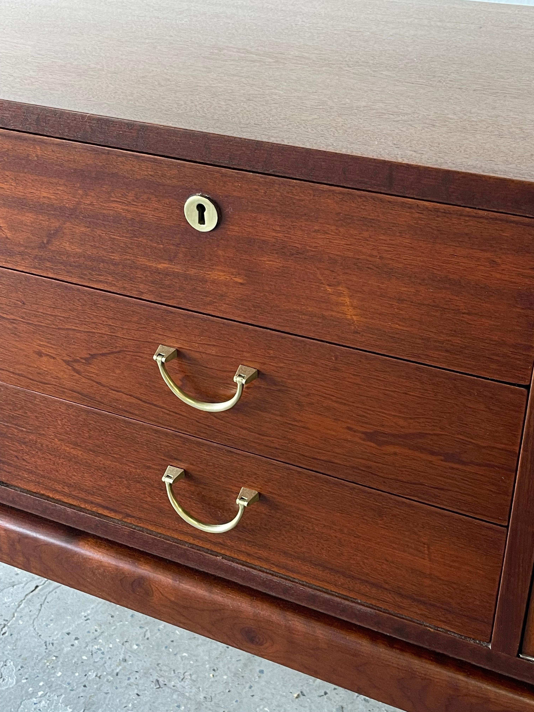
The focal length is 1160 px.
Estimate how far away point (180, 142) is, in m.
0.897
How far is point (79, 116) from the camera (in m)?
0.923
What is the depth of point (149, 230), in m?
0.946
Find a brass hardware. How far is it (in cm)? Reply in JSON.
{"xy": [193, 402], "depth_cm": 99.5}
